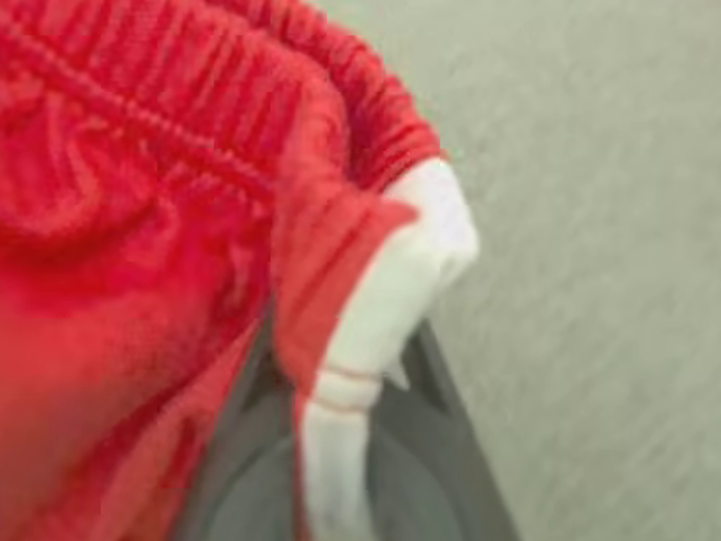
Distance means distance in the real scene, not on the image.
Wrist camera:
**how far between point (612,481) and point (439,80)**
12.8cm

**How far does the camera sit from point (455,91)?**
24.5cm

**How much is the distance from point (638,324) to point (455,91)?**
8.9cm

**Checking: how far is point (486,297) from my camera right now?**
19.2cm

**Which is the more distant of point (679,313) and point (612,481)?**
point (679,313)

